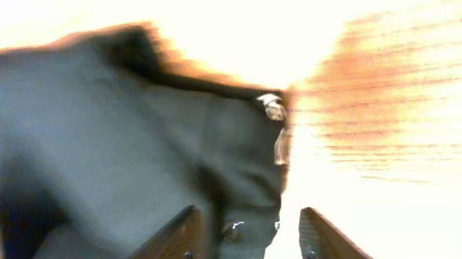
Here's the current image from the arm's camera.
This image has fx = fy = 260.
Would you say the logo @ (273,106) is to the left of my fingertips?
=> no
Holding the gripper in place, does the garment @ (134,144) have to shift left to align with it horizontally?
=> no
In the camera frame, which vertical direction should the end effector take to avoid the logo @ (273,106): down or up?
=> down
